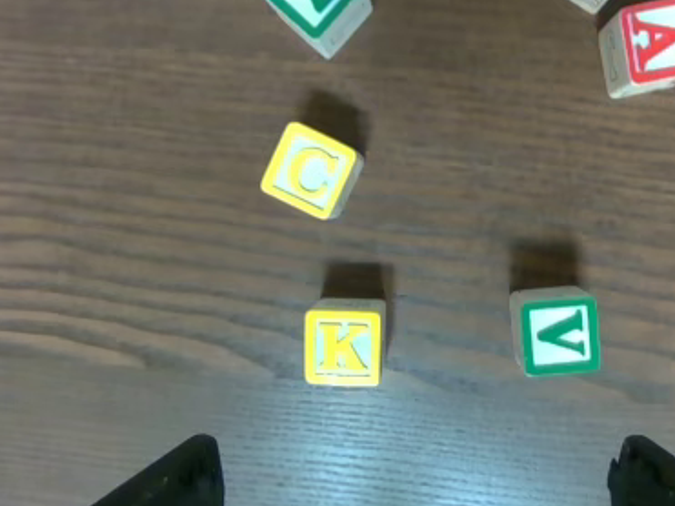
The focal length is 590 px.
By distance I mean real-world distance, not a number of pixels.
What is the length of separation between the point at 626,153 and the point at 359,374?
148 mm

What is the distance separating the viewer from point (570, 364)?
0.733 ft

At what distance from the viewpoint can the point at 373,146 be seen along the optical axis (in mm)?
259

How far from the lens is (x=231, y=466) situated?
0.281 meters

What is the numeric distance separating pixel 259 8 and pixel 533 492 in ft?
0.815

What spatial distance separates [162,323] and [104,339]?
0.094 ft

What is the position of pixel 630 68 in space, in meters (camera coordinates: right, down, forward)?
(0.111, -0.070, 0.212)

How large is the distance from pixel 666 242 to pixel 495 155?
8.4cm

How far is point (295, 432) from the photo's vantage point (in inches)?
10.83

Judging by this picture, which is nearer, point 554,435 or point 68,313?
point 554,435

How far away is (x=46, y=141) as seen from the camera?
0.282 m

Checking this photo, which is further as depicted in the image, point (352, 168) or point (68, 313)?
point (68, 313)

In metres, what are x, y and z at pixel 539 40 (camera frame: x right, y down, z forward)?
(0.086, -0.091, 0.245)

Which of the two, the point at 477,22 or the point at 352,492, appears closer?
the point at 477,22

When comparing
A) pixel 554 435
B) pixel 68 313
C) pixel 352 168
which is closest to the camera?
pixel 352 168

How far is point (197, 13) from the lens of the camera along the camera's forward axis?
26.7cm

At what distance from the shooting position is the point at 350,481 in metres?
0.273

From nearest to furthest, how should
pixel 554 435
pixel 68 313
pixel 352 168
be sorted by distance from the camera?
pixel 352 168, pixel 554 435, pixel 68 313

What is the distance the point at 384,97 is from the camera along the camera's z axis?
10.12 inches

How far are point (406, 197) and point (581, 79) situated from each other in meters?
0.091

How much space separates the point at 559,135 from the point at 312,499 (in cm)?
20.0

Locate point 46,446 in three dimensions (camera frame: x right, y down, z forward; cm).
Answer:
(-13.5, 9.1, 29.4)

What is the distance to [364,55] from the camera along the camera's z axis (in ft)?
0.843
